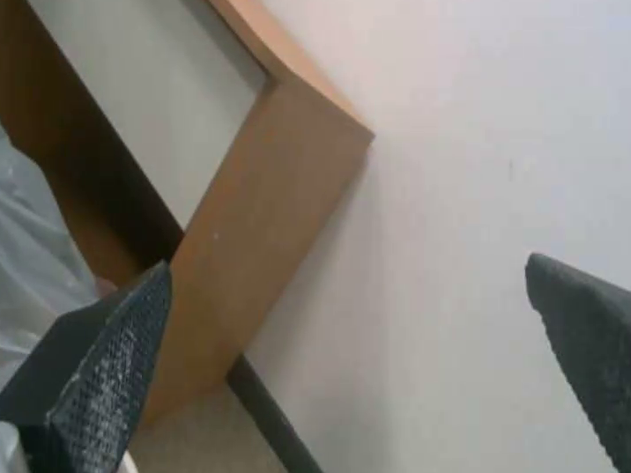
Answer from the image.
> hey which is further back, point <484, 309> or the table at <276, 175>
point <484, 309>
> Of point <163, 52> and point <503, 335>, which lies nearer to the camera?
point <163, 52>
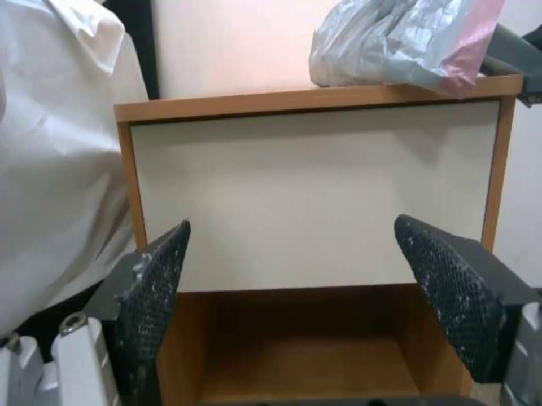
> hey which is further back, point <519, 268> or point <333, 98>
point <519, 268>
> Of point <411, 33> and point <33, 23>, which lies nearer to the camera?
point <411, 33>
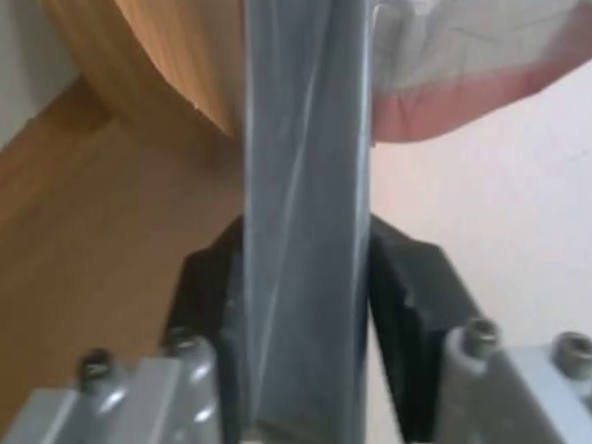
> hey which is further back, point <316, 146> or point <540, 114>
point <540, 114>
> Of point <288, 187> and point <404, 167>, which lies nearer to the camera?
point <288, 187>
